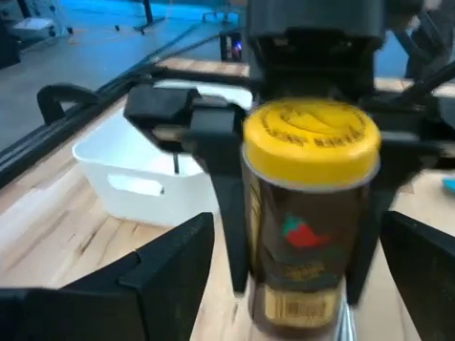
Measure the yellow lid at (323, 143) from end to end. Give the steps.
Actual size ≈ 4.6 cm
Edge pixels: (244, 143), (379, 143)
Size in pixels = 379 - 244 = 135 px
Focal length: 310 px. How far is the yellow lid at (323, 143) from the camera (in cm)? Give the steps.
Depth = focal length × actual size / size in pixels = 310 × 4.6 / 135 = 10.6 cm
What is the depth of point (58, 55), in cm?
315.2
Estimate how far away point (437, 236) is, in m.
0.084
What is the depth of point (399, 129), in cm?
15.9
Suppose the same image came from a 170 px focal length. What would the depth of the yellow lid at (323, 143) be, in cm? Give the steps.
Depth = focal length × actual size / size in pixels = 170 × 4.6 / 135 = 5.8 cm
